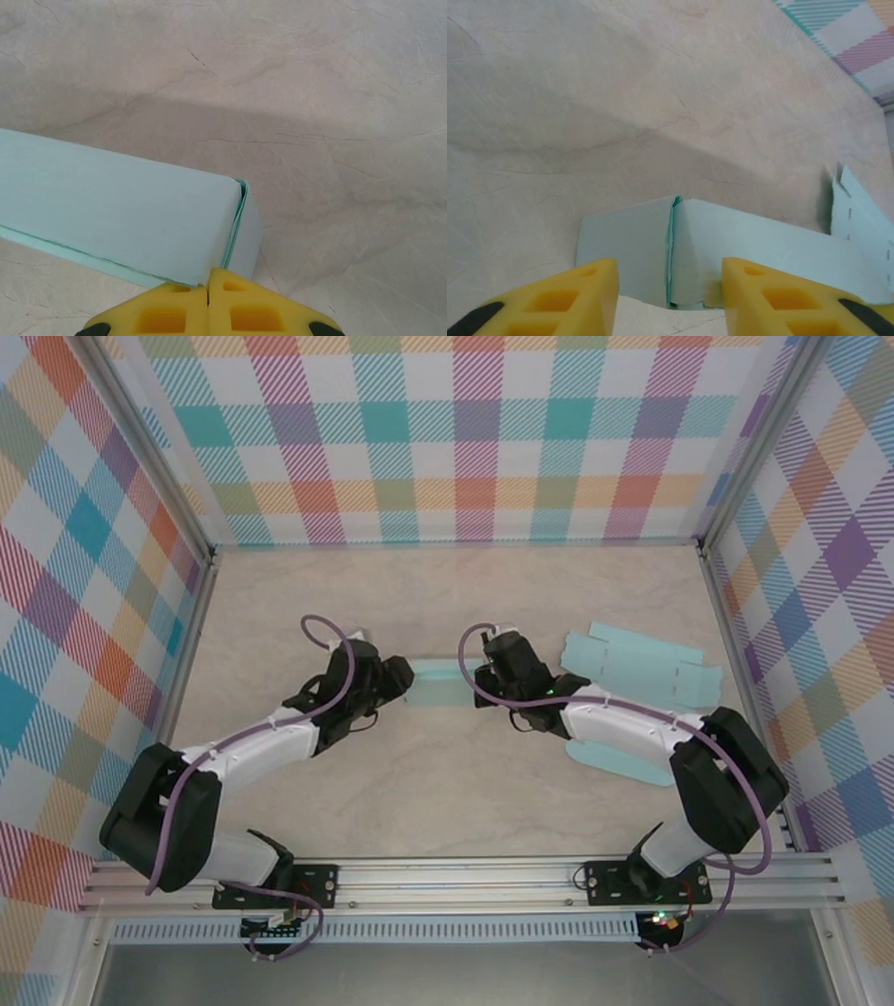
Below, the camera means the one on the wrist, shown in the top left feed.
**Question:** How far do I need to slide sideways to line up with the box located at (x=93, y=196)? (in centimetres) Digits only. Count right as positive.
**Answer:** -3.9

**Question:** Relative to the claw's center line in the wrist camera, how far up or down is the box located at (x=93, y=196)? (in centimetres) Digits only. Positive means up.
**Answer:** 1.6

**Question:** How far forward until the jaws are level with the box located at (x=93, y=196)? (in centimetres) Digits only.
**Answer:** 2.5

